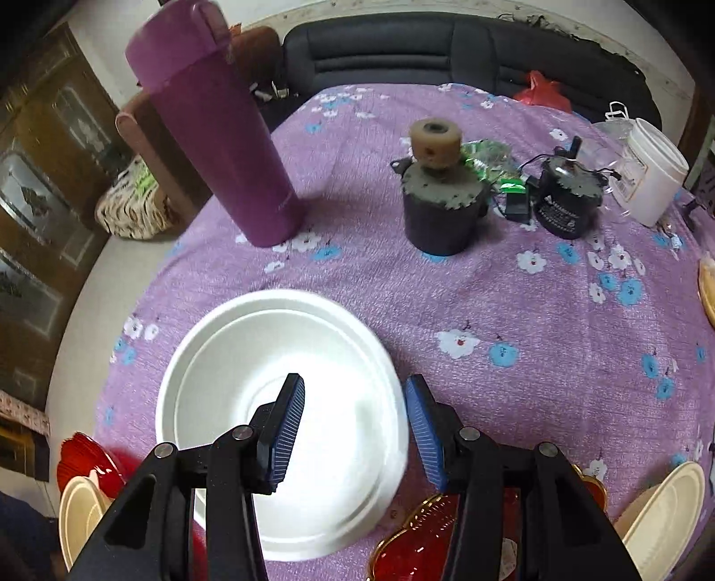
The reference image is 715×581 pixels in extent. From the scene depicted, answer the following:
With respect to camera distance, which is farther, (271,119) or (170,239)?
(170,239)

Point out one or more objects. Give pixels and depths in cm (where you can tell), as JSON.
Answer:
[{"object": "white jar", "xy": [648, 174]}, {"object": "small red plate", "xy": [416, 545]}, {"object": "tall purple flask", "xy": [214, 130], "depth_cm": 13.1}, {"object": "white bowl", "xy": [250, 384], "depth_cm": 17.5}]

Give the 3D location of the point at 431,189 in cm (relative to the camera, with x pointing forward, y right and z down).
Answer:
(16.3, 5.1, -7.7)

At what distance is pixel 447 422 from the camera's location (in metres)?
0.083

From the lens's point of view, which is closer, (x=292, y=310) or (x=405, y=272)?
(x=292, y=310)

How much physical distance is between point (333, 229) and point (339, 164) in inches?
3.74

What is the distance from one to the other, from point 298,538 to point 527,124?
0.466m

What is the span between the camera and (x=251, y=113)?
14.2 centimetres

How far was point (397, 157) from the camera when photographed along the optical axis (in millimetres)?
259

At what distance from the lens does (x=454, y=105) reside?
0.955 feet

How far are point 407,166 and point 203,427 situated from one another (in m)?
0.228

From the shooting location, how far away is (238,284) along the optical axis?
0.221 metres

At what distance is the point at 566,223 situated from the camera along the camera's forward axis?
0.171 meters

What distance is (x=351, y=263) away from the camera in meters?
0.212

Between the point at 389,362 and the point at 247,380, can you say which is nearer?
the point at 389,362

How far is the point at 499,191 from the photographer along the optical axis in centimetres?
19.7

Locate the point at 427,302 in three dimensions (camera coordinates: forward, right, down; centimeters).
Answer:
(18.5, 5.1, -0.4)

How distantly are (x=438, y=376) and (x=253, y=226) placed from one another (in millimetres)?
189
